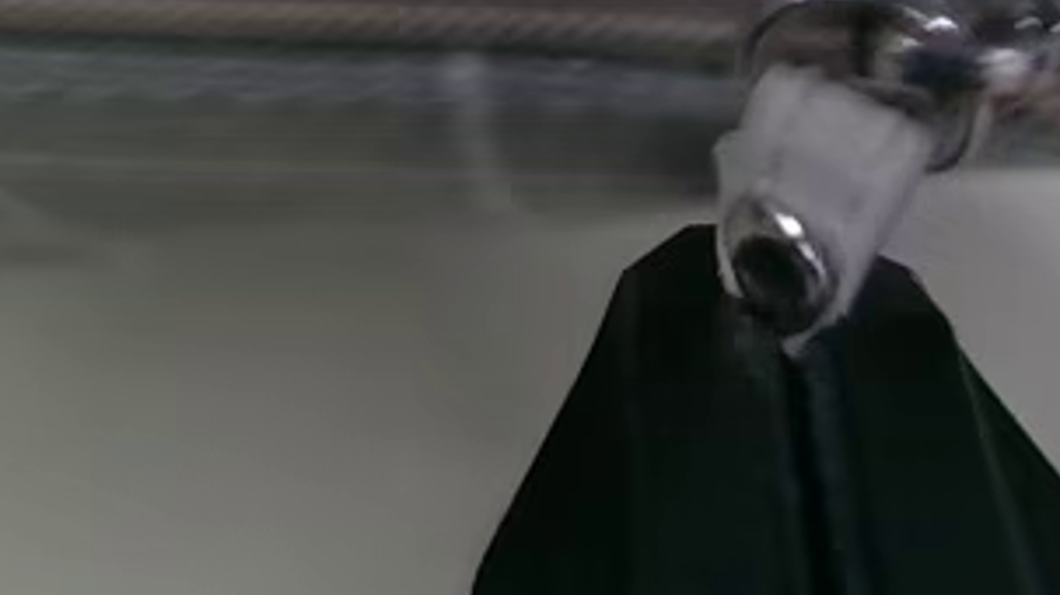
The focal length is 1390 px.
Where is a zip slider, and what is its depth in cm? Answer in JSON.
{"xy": [883, 68], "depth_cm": 7.5}
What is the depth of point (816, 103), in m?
0.074
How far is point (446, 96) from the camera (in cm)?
8.9
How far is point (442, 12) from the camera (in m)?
0.085
